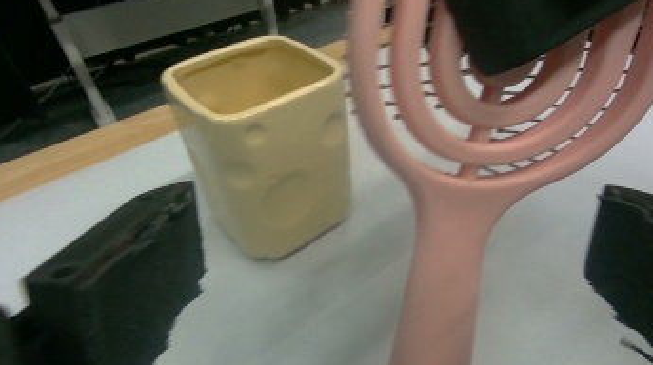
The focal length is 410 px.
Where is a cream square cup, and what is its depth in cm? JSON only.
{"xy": [254, 94], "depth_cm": 27.7}
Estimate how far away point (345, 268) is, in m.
0.263
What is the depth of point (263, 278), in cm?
25.9
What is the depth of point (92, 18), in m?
1.394
